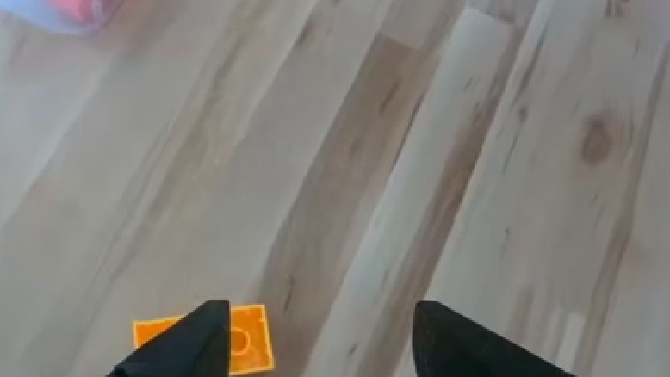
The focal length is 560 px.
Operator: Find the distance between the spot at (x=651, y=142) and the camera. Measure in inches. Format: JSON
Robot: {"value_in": 14.4}
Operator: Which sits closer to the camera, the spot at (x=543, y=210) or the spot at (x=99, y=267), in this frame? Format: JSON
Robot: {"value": "spot at (x=99, y=267)"}
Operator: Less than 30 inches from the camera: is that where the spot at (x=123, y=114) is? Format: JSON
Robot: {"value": true}
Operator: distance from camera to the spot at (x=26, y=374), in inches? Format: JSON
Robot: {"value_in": 9.9}
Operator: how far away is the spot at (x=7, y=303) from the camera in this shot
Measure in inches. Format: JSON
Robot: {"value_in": 10.3}
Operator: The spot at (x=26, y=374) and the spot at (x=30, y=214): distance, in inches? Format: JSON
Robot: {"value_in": 3.3}
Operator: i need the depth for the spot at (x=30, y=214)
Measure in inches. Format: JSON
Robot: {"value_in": 11.1}
